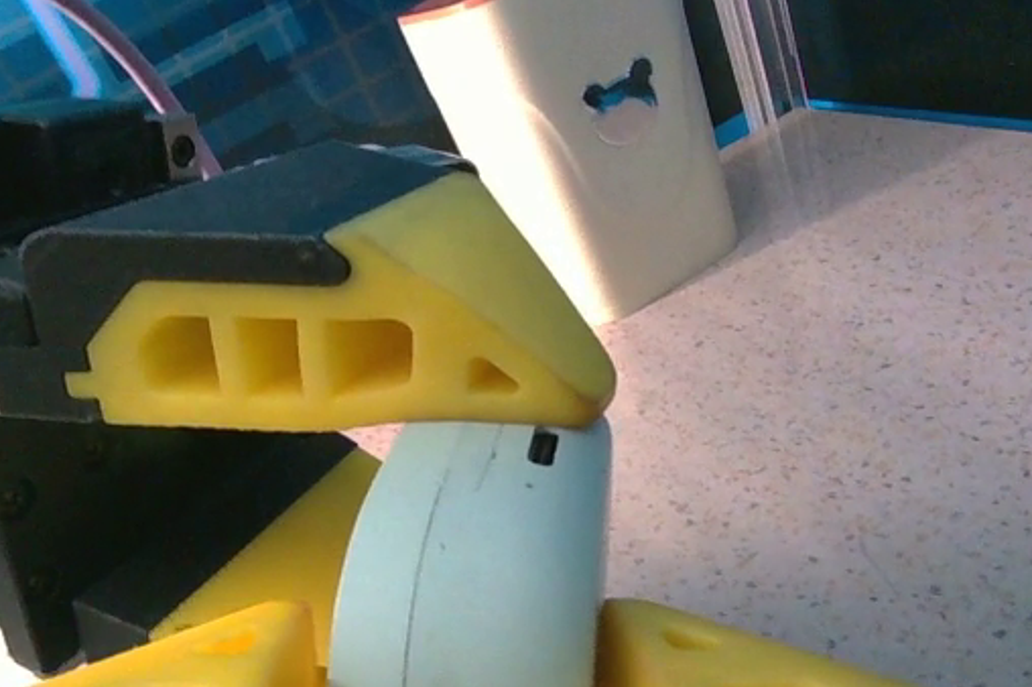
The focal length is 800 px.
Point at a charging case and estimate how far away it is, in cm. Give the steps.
Location: (470, 622)
Opposite edges: (334, 608), (595, 629)
Span in the image = sqrt((595 - 334)^2 + (629 - 608)^2) = 262 px
True span ≈ 2.6 cm
Distance = focal length * true span / span in the image = 800 * 2.6 / 262 = 7.9 cm
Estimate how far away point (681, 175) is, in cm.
46.3
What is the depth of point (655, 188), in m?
0.460
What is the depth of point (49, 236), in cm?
8.8
